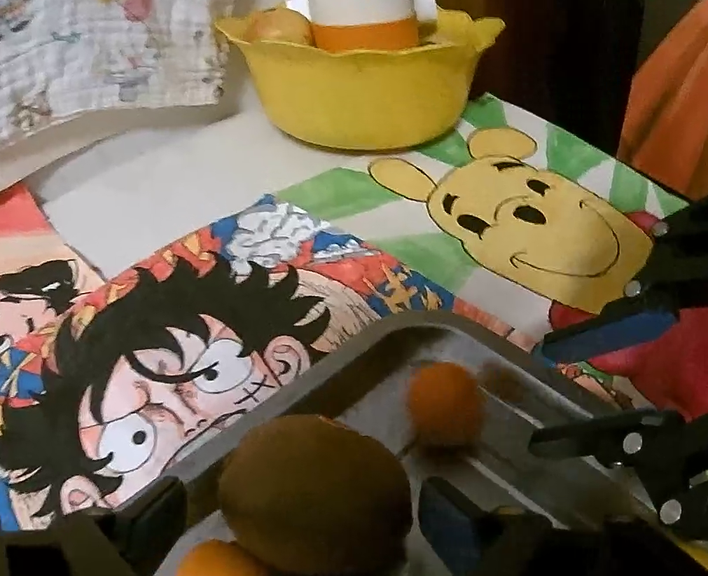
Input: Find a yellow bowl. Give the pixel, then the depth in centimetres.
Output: <354, 92>, 34.0 centimeters
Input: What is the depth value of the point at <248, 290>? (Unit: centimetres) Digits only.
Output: 28.2
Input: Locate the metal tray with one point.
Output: <522, 366>
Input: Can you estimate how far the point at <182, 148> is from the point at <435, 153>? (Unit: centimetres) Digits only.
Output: 21.1
